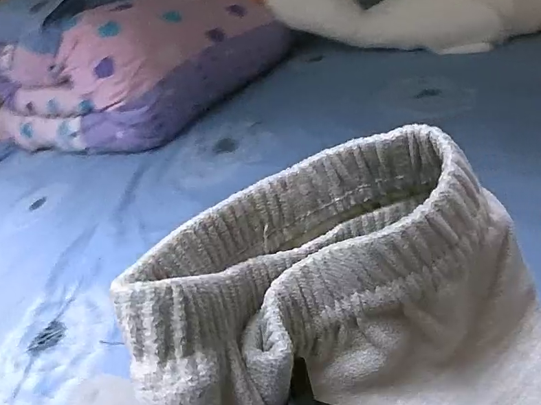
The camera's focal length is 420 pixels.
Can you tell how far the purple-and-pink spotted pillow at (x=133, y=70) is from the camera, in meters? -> I'd estimate 0.63 meters.
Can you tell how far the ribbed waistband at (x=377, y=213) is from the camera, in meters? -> I'd estimate 0.12 meters.
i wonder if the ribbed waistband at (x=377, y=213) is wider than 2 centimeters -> Yes
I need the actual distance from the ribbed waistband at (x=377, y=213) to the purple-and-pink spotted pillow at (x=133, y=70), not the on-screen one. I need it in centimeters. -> Just about 64 centimeters.
